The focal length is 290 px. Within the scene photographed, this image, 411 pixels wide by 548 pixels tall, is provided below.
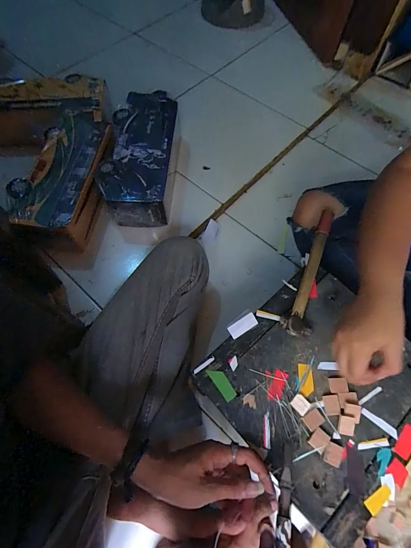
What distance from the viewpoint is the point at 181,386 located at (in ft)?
1.757

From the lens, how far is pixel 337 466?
36.3 centimetres

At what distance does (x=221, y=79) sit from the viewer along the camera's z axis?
3.340ft

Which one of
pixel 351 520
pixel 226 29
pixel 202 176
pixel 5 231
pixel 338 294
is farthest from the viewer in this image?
pixel 226 29

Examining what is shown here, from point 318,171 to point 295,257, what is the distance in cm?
28.4

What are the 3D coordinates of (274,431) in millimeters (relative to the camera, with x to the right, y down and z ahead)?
(92, 209, 381)

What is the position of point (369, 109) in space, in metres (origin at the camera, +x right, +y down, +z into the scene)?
(0.511, -0.512, 0.892)

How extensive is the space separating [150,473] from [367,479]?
271mm

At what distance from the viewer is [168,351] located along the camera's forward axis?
53.6 cm

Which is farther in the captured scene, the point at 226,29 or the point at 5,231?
the point at 226,29

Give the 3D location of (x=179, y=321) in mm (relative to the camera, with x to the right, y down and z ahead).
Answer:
(-49, 91, 551)

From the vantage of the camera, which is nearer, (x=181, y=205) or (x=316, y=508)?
(x=316, y=508)

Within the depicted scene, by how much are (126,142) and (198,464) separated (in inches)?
26.39

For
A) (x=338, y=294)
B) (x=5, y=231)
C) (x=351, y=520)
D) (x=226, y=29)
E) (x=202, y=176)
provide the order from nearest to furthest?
(x=351, y=520) < (x=338, y=294) < (x=5, y=231) < (x=202, y=176) < (x=226, y=29)

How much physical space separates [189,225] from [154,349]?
0.340m

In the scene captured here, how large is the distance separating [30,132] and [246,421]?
0.830m

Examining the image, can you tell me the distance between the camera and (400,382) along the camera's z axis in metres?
0.407

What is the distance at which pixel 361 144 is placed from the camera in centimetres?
92.5

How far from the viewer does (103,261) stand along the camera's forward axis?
2.238 ft

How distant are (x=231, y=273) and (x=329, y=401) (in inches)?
14.58

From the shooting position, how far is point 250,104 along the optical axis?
0.937 metres

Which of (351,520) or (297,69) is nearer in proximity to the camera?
(351,520)

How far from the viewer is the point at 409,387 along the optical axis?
1.321ft
